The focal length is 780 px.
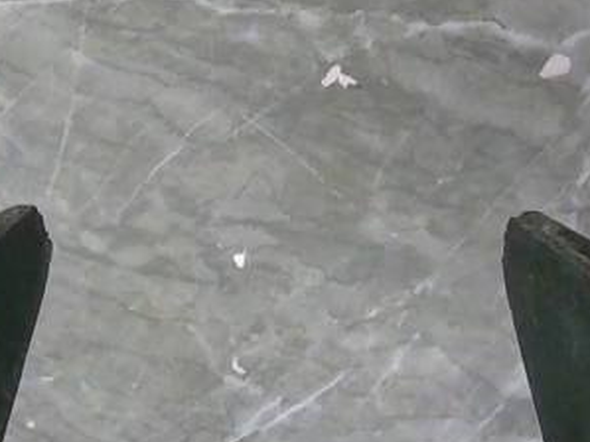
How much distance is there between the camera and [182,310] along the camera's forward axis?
0.26m

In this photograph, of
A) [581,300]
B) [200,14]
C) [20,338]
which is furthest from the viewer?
[200,14]

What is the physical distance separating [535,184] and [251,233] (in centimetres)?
9.6

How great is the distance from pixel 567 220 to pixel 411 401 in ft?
0.26

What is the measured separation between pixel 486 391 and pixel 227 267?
0.316 feet

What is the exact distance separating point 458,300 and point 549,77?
0.08 m

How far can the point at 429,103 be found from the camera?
0.25m

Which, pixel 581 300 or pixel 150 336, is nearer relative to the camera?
pixel 581 300

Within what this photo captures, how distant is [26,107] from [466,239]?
15.1 centimetres

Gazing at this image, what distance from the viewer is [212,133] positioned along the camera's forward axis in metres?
0.25

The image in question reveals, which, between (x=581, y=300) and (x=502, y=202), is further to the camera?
(x=502, y=202)

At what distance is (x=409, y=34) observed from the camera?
0.824 ft

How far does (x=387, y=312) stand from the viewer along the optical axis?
0.26 meters

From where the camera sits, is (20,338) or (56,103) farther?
(56,103)

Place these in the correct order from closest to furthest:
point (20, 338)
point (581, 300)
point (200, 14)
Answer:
point (581, 300) → point (20, 338) → point (200, 14)

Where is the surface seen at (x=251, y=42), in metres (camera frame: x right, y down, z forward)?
(-0.014, -0.059, 0.250)

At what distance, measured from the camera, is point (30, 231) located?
0.14 metres

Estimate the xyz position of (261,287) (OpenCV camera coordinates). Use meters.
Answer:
(-0.011, 0.021, 0.261)

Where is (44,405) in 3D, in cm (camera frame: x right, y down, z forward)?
(-8.2, 6.0, 26.4)

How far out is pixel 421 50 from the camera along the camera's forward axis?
25.2cm

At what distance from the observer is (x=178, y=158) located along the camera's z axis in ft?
0.84

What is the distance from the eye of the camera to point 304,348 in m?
0.26

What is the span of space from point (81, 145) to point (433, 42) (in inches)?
4.74
